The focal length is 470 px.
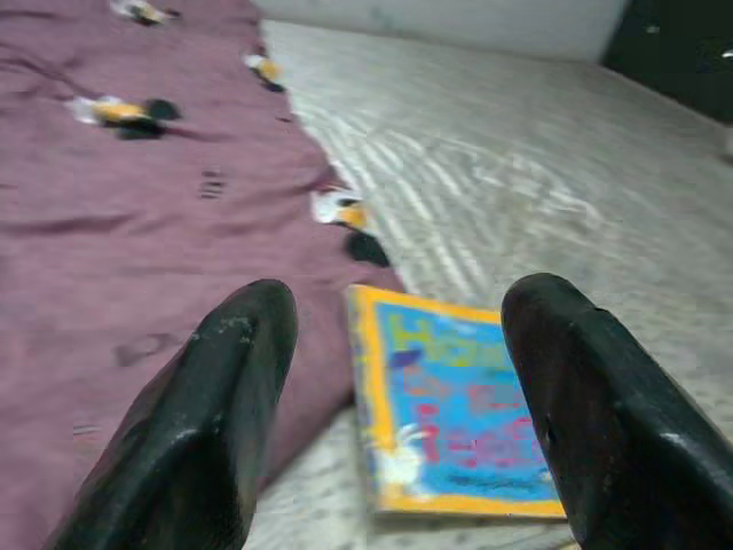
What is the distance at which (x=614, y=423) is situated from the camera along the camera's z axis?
0.062 metres

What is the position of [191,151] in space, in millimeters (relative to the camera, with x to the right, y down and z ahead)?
(-207, -143, 537)

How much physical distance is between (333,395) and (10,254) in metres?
0.270

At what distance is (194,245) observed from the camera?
40.1cm

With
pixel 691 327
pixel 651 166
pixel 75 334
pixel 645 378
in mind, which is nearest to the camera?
pixel 645 378

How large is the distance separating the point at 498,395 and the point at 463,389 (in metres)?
0.030

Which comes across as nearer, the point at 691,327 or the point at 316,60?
the point at 691,327

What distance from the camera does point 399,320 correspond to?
1.241 feet

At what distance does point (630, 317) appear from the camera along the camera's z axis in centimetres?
48.5

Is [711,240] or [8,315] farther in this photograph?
[711,240]

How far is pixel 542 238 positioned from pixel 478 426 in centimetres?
33.0

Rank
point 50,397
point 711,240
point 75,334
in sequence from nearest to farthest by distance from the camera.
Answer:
point 50,397
point 75,334
point 711,240

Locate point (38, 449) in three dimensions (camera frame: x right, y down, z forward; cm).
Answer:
(-15.7, 8.2, 22.0)

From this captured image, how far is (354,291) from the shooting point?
386 millimetres

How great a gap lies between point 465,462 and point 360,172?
0.427 meters

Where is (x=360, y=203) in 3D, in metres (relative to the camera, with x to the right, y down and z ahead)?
(-0.012, -0.080, 0.519)

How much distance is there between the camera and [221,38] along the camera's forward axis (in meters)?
0.866

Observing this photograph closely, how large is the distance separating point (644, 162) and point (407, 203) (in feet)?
1.936

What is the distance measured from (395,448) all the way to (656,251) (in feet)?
1.661

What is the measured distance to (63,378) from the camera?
25.9 cm

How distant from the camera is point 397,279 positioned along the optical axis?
455 millimetres

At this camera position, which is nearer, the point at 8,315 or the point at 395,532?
the point at 395,532

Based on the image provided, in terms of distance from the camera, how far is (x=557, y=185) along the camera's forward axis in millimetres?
725
